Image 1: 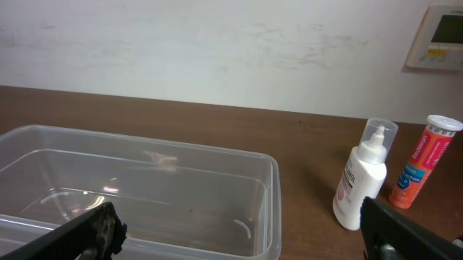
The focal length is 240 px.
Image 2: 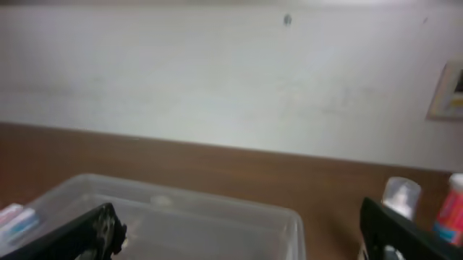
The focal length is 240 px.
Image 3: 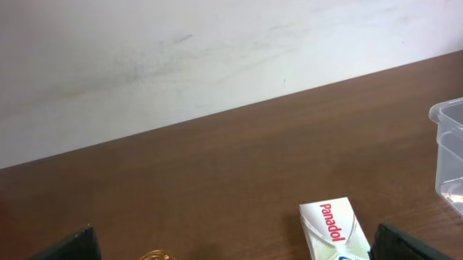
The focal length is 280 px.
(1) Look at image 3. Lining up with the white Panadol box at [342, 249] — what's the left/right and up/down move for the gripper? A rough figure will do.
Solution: right: 9 centimetres / down: 12 centimetres
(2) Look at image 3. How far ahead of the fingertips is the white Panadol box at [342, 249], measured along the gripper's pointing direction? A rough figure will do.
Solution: 11 centimetres
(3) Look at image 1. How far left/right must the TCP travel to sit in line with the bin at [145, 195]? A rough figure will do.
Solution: left: 12 centimetres
